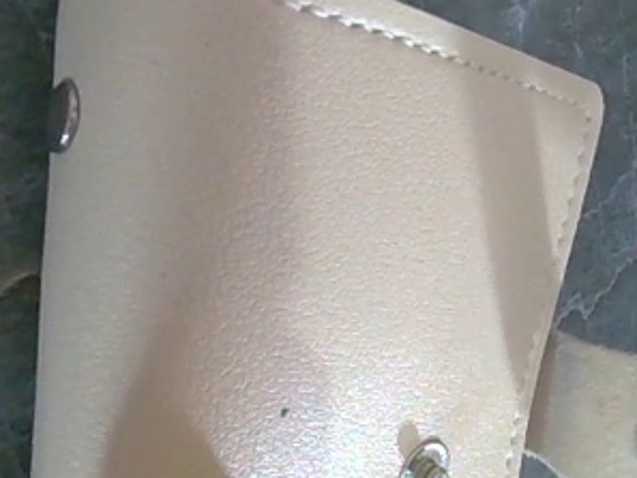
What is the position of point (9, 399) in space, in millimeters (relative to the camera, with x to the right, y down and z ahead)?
(-32, 16, 83)

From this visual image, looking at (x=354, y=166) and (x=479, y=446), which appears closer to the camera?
(x=354, y=166)

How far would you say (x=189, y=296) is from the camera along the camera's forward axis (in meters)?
0.08

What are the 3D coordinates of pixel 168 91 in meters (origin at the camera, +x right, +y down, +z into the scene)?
(-0.013, -0.013, 0.073)

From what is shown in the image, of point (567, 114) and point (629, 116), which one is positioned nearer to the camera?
point (567, 114)

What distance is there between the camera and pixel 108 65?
0.238 feet

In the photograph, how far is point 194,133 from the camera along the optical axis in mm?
74

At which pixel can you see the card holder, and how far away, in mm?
[303,286], 85 mm

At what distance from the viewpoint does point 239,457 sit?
8.2 centimetres

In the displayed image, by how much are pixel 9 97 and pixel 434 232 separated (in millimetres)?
49

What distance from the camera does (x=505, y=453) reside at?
116mm

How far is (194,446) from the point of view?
79 millimetres

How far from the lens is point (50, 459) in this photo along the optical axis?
74 millimetres

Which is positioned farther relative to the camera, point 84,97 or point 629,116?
point 629,116

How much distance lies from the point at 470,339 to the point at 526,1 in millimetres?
69

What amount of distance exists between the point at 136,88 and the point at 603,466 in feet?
0.29

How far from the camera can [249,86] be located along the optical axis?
0.252ft

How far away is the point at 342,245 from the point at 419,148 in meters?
0.01
